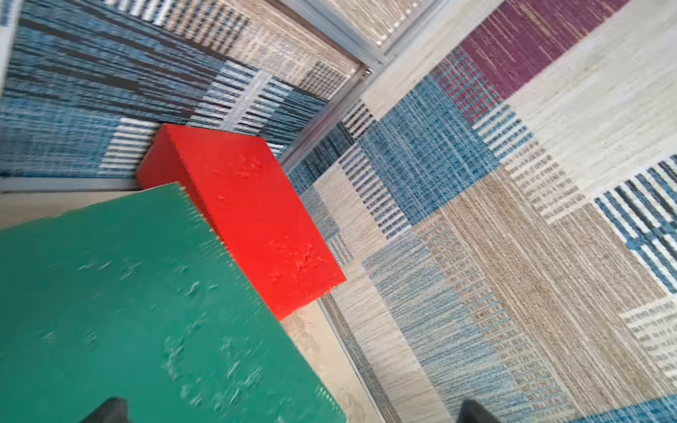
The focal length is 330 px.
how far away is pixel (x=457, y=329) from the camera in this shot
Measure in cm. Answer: 69.0 cm
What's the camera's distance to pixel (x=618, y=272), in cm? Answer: 57.1 cm
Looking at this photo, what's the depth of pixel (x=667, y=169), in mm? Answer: 540 mm
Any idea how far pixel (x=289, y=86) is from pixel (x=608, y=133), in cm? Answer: 51.4 cm
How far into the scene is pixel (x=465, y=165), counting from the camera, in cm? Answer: 66.7 cm
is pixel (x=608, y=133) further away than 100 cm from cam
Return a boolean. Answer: false
